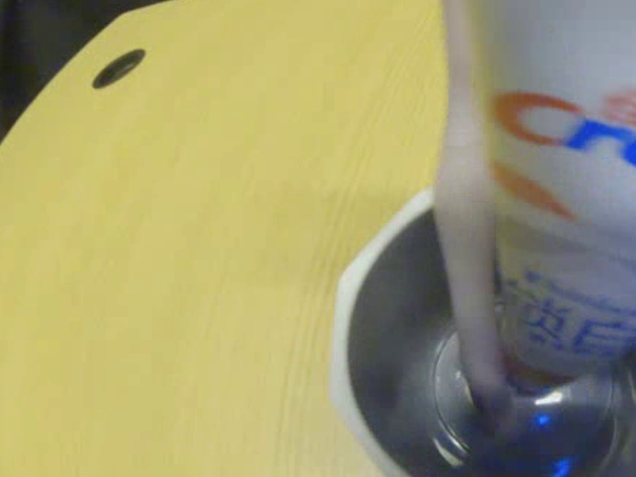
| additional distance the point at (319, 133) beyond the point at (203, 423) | 64mm |
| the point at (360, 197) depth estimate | 238mm |
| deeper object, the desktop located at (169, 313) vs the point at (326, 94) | the point at (326, 94) |
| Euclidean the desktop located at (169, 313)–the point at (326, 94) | 173mm |
